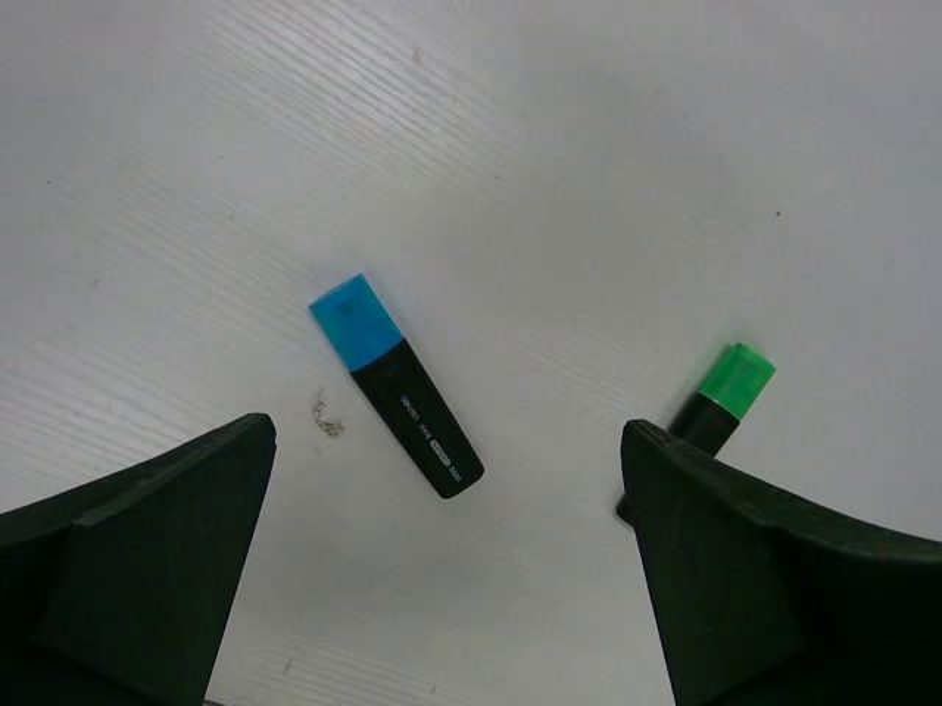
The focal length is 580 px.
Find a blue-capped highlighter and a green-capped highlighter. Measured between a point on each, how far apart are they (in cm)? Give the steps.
Blue-capped highlighter: at (395, 384), depth ≈ 23.8 cm
Green-capped highlighter: at (729, 384), depth ≈ 27.7 cm
Difference in the image plane ≈ 15.6 cm
Depth difference = 27.7 − 23.8 = 3.9 cm
Distance = √(difference in the image plane² + depth difference²) = √(15.6² + 3.9²) = 16.1 cm
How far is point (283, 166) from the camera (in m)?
0.229
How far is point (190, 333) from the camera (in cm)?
23.1
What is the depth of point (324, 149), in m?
0.232
